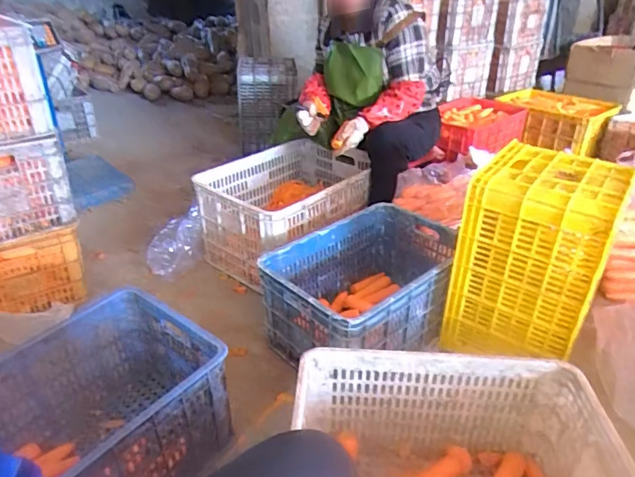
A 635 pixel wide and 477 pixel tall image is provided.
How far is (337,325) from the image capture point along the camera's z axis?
104.4cm

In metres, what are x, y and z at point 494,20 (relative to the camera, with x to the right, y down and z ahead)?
(0.954, -1.170, 2.512)

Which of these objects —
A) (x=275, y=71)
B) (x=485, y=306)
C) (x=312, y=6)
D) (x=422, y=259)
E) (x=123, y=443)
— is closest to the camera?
(x=123, y=443)

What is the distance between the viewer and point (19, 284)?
1.415 m

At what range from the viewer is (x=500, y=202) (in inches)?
40.76

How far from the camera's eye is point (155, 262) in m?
1.605

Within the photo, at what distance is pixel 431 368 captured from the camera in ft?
2.993

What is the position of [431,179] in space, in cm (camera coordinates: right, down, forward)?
(42.1, -21.6, 172.3)

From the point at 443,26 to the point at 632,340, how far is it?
169.4cm

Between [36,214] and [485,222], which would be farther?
[36,214]

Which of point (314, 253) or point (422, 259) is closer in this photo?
point (314, 253)

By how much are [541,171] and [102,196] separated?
1.868 meters

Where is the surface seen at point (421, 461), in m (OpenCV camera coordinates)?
(0.230, 0.495, 1.036)

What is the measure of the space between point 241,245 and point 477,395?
0.888 m

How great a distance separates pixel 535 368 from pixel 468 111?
1.809m

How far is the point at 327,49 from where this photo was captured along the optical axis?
1.858m

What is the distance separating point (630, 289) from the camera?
150.8 centimetres

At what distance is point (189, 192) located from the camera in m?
2.152

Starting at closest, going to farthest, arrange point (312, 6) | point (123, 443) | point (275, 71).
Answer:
point (123, 443) < point (275, 71) < point (312, 6)

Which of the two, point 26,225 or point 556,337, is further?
point 26,225

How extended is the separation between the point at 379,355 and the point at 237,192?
104.1 centimetres

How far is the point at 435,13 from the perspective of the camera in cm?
223.2

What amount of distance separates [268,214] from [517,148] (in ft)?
2.325
